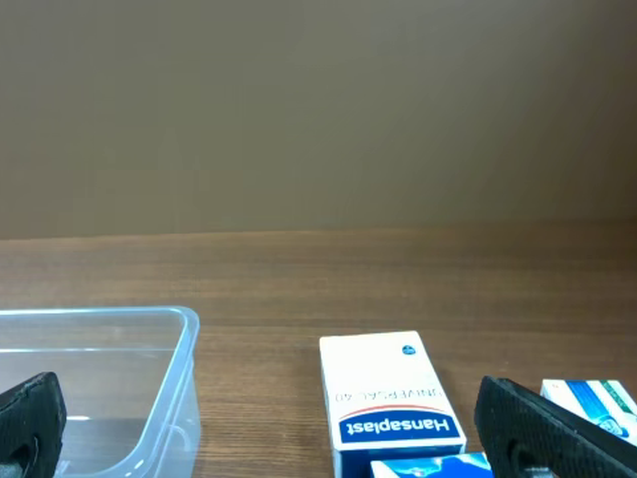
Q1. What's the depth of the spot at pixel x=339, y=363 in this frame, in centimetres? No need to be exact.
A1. 33 centimetres.

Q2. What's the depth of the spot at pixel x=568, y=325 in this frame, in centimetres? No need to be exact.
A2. 43 centimetres.

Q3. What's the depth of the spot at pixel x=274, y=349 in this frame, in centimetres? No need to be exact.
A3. 40 centimetres.

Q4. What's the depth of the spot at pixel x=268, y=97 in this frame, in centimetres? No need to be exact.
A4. 55 centimetres.

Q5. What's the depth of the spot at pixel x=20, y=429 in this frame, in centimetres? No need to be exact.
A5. 7 centimetres.

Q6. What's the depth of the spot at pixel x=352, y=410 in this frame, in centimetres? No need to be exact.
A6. 29 centimetres.

